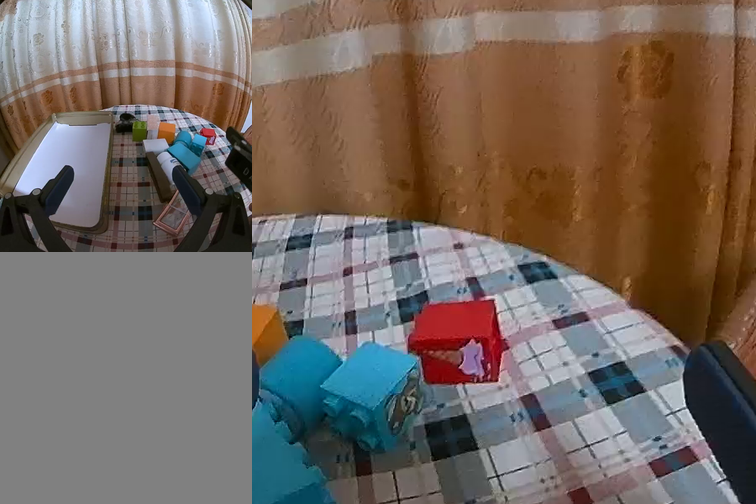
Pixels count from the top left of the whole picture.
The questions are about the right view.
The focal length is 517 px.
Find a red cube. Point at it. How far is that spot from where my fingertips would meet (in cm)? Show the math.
Where the fingertips would meet: at (474, 335), depth ≈ 12.9 cm
Red cube: at (458, 342), depth ≈ 24.1 cm
Forward = object depth - fingertip depth = 24.1 - 12.9 = 11.2 cm
Right of the fingertips ≈ -0.7 cm
Down from the fingertips ≈ 3.5 cm
Straight-line distance = √(forward² + right² + down²) = √(11.2² + (-0.7)² + 3.5²) = 11.8 cm
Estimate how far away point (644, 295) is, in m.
0.74
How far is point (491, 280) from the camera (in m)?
0.32
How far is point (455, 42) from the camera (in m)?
0.48
